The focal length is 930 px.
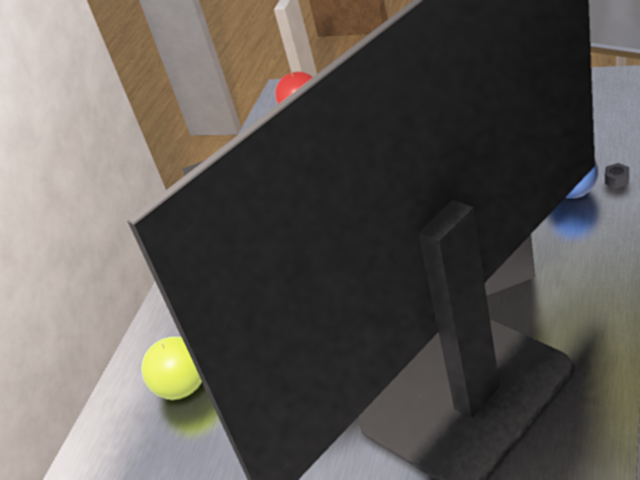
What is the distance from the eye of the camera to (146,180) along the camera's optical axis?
195.9cm

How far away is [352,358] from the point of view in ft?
2.900

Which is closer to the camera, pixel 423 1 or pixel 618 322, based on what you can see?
pixel 423 1

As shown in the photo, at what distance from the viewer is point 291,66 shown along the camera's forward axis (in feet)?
8.929

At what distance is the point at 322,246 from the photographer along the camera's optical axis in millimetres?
796

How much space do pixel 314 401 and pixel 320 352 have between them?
0.167 ft

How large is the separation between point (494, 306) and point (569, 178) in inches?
7.66

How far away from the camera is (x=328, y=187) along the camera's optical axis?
776 mm

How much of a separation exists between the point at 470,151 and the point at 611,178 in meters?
0.456

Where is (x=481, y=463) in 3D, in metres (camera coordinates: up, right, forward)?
(-0.240, 0.173, 1.003)

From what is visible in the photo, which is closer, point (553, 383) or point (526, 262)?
point (553, 383)

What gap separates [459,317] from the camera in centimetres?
95.3

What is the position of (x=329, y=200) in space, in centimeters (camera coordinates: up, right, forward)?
(3.3, 0.8, 78.2)

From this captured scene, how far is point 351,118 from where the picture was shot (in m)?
0.768

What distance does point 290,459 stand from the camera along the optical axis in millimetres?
864

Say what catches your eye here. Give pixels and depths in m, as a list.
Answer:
- nut (617, 175): 1.293 m

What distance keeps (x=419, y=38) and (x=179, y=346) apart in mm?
535

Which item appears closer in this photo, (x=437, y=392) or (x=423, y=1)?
(x=423, y=1)
